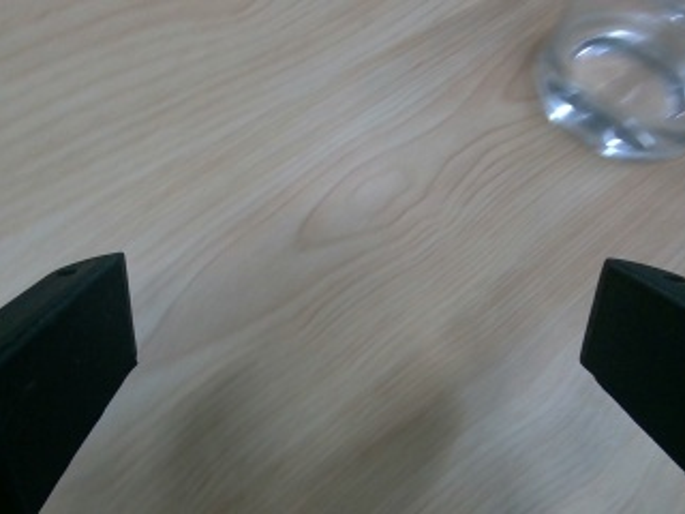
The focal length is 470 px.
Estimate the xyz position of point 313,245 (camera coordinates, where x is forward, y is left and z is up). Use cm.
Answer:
(14.1, 0.9, 0.4)

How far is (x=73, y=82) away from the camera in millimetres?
156

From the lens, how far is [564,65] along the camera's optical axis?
0.561ft

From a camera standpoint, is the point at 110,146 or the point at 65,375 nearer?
the point at 65,375

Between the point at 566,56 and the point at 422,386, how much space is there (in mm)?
131

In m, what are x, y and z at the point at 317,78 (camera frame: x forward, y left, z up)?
(0.170, 0.009, 0.065)

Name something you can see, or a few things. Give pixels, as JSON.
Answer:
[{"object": "clear glass", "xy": [634, 86]}]

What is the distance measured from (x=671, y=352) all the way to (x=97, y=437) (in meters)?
0.121

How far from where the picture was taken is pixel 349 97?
167mm

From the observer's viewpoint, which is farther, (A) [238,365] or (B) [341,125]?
(B) [341,125]

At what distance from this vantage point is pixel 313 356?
12.7cm

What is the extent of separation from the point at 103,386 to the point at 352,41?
15.4 centimetres

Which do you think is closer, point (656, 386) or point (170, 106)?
point (656, 386)

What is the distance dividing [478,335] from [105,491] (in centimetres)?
10.5

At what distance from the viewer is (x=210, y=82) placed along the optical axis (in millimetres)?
163

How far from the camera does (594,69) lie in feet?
0.591

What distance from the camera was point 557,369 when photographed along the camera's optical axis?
0.134 metres

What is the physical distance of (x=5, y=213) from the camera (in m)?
0.133
